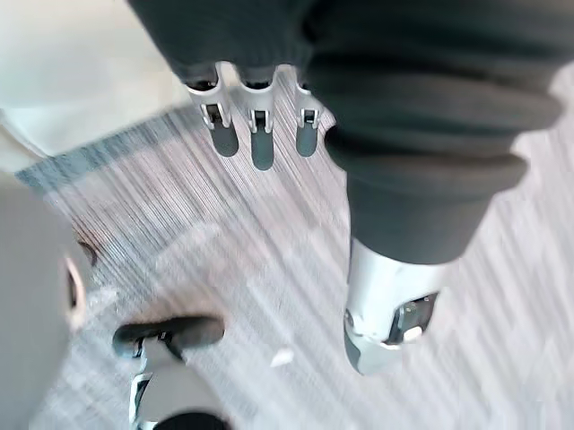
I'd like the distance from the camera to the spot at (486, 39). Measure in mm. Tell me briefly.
The camera sees the spot at (486, 39) at a depth of 44 mm.
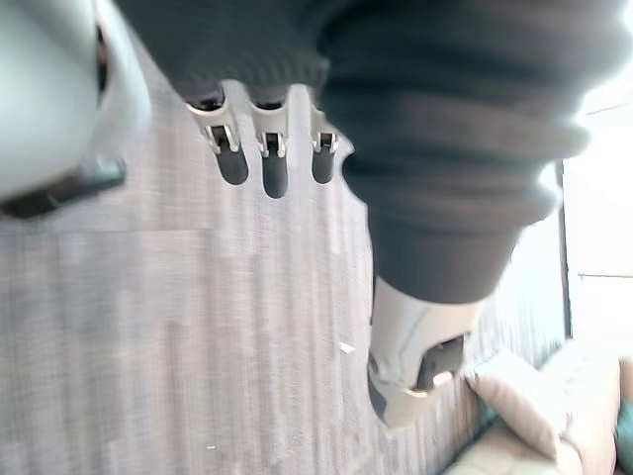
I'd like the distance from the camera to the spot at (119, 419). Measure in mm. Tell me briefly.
The camera sees the spot at (119, 419) at a depth of 543 mm.
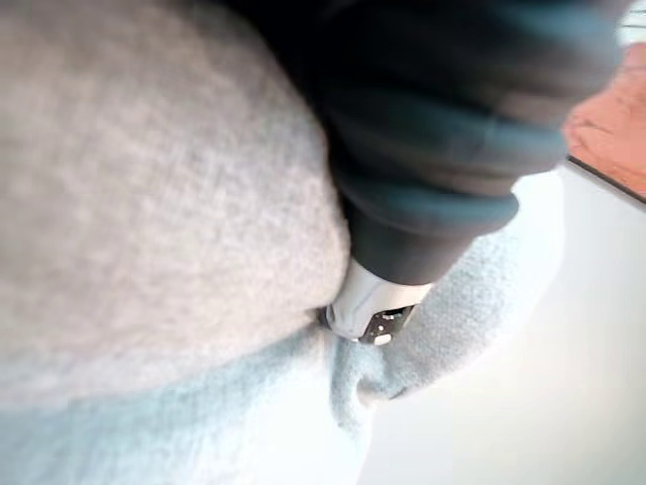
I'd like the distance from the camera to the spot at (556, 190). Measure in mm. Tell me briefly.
The camera sees the spot at (556, 190) at a depth of 91 mm.
